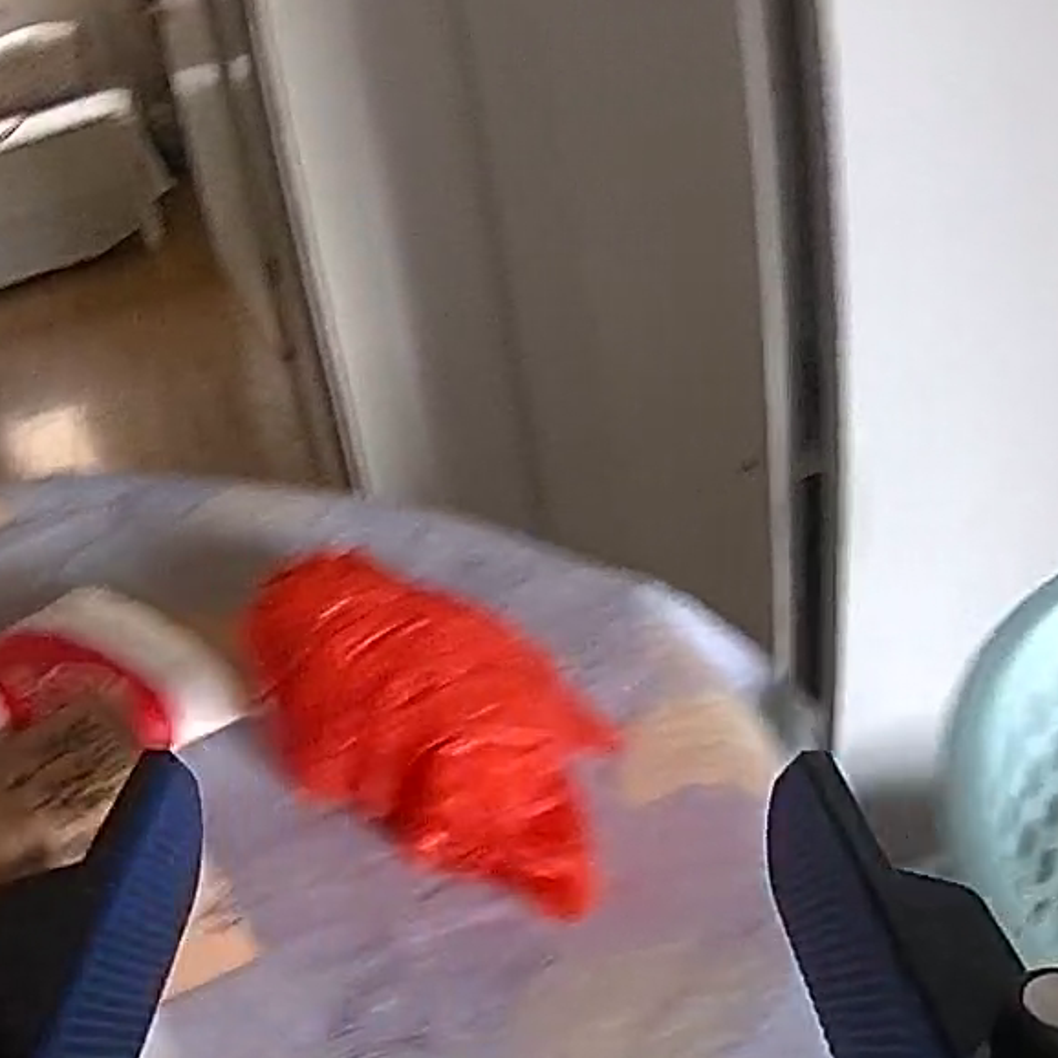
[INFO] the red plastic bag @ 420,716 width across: 2 inches
